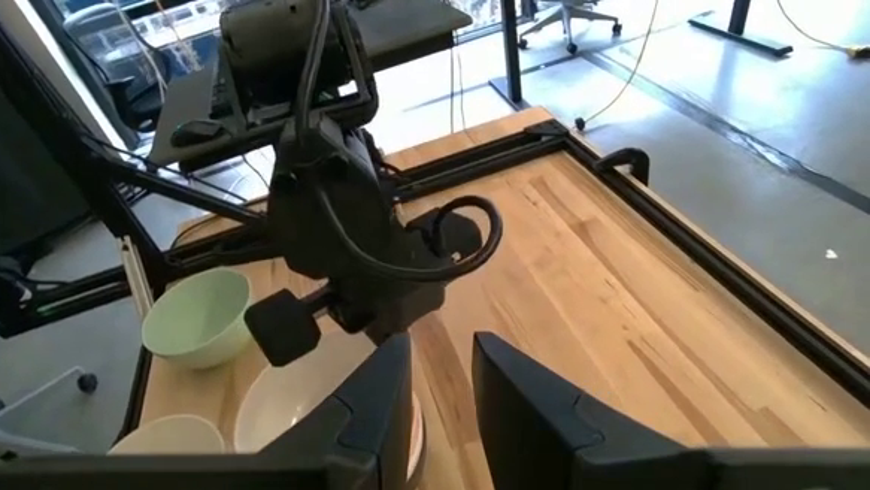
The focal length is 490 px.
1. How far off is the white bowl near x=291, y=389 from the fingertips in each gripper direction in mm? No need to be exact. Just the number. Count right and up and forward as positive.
[-125, -237, 335]
